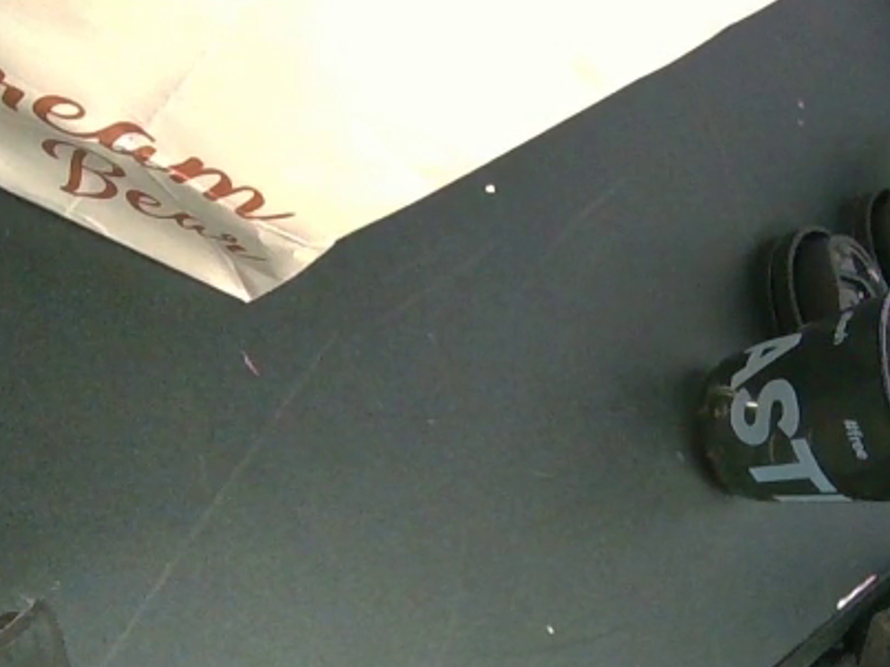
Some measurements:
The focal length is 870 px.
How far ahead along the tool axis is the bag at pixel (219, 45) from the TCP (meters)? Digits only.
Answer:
0.092
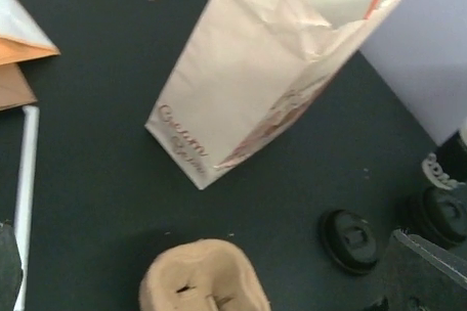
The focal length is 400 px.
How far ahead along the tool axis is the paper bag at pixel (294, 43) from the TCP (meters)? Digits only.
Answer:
0.252
